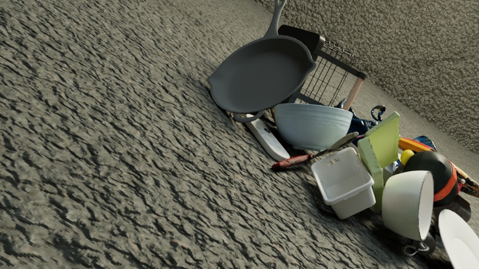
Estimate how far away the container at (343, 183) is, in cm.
84.1
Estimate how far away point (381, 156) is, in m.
0.866
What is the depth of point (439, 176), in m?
0.903
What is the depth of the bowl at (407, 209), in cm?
86.1
